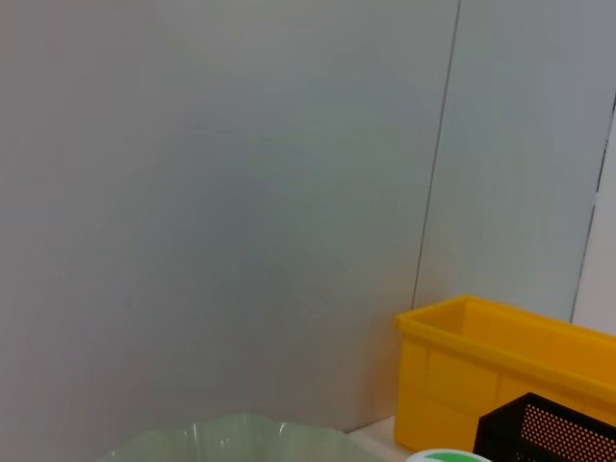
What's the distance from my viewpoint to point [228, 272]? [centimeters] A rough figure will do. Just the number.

41

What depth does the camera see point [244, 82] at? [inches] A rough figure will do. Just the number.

15

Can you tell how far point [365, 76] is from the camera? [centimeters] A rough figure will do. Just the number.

46

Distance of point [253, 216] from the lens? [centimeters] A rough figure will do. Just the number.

41

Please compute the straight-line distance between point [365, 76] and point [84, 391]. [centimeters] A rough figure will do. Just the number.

30

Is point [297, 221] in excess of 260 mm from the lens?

Yes.

